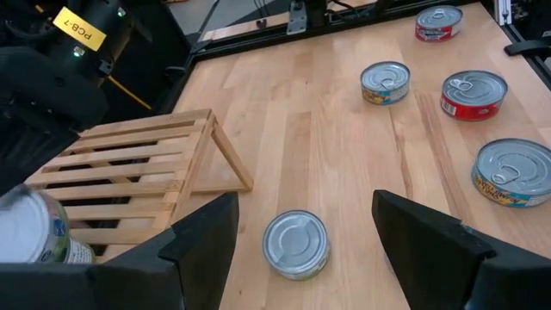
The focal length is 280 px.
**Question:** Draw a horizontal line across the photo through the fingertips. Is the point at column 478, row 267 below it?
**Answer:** Yes.

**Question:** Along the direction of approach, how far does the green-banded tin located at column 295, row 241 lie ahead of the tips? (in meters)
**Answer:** 0.20 m forward.

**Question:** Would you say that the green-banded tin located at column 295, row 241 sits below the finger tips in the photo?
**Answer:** Yes.

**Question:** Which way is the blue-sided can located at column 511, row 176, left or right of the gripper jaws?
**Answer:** Right, no doubt.

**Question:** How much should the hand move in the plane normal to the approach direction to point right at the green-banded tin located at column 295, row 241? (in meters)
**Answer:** Go 0.01 m right and 0.17 m down.

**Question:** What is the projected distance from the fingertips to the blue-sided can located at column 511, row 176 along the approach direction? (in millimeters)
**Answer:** 209 mm.

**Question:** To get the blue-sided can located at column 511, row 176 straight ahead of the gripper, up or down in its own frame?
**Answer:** Move the gripper down.

